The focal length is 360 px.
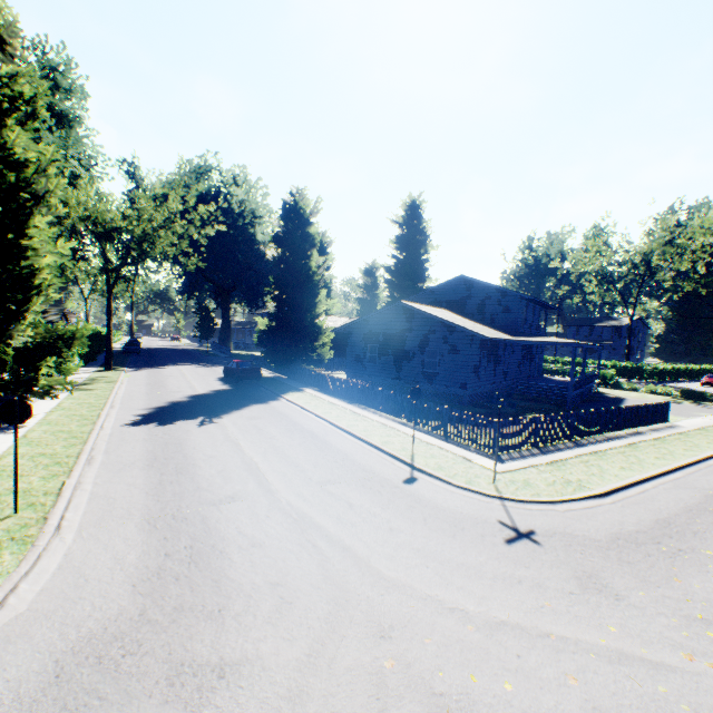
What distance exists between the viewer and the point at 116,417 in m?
15.4

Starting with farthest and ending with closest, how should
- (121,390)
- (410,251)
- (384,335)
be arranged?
(410,251) → (384,335) → (121,390)

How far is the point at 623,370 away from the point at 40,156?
208 feet

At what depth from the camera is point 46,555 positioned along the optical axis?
6.12 metres

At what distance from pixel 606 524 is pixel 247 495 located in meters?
8.48

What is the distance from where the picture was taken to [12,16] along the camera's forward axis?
1254cm

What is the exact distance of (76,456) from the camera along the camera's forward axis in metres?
10.4

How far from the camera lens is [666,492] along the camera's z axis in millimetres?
10352

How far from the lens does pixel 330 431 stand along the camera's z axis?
15.0m

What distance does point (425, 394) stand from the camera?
80.5ft

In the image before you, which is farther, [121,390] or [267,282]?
[267,282]

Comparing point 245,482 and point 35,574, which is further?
point 245,482

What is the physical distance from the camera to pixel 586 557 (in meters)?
6.88

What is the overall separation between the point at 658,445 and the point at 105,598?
1937 centimetres

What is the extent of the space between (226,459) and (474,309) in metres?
26.9

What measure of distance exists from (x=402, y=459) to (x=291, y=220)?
2391 cm

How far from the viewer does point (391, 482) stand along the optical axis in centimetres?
999

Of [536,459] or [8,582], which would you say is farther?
[536,459]

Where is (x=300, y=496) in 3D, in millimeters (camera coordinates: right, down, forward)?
(-1396, 3468, 8844)

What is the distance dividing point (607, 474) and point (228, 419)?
14.5m

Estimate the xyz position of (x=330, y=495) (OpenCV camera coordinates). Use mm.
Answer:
(-661, 3502, 9000)

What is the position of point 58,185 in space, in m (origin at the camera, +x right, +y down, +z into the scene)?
(-11.57, -6.64, 13.84)

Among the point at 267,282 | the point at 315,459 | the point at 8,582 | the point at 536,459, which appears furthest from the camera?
the point at 267,282
